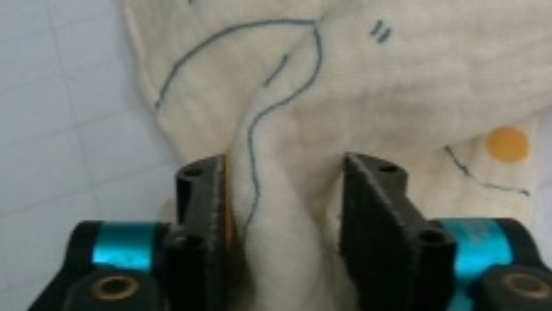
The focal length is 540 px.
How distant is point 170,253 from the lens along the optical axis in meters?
0.07

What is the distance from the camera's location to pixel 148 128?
5.42 inches

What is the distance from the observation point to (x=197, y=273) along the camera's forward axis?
69mm

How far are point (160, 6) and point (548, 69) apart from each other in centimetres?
10.0

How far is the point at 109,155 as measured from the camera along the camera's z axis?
135mm

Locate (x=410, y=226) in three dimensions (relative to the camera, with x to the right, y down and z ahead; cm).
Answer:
(1.8, 1.0, 7.5)

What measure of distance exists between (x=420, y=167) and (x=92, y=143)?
8.1cm

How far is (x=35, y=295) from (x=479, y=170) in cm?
10.1

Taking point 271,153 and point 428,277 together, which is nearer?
point 428,277

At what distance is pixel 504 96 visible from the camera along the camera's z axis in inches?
5.10

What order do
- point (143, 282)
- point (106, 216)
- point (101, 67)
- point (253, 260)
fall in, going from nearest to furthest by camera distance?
point (143, 282)
point (253, 260)
point (106, 216)
point (101, 67)

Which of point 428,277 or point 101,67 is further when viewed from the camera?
point 101,67

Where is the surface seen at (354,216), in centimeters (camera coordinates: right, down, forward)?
(1.3, 1.1, 9.3)

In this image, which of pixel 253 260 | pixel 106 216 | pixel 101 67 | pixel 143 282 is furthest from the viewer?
pixel 101 67

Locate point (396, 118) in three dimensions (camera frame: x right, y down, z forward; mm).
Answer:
(24, -7, 112)

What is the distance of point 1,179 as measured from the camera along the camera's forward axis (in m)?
0.13

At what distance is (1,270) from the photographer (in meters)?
0.12

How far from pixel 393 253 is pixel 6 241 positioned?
3.61 inches

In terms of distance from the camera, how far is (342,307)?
3.66 inches

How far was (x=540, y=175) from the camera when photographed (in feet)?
0.43

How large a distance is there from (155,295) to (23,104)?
0.10 metres

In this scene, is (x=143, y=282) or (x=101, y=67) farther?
(x=101, y=67)

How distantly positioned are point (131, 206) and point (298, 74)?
0.173 ft
